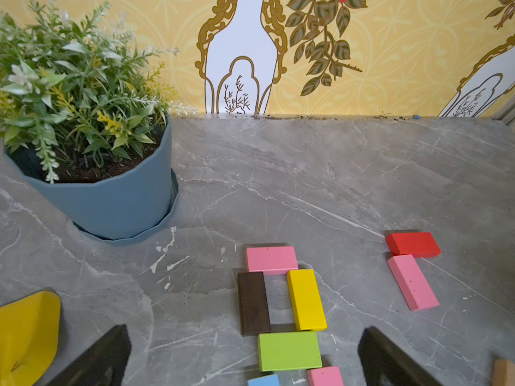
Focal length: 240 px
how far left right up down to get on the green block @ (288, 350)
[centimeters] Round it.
Adjust 5 cm right and 14 cm down.

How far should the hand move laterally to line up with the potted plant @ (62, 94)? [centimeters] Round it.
12 cm left or so.

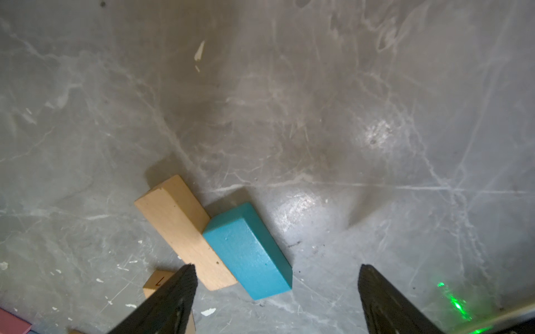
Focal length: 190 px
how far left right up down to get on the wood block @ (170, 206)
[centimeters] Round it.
Adjust 6 cm left and 2 cm up.

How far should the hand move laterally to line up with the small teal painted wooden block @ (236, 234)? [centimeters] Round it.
2 cm left or so.

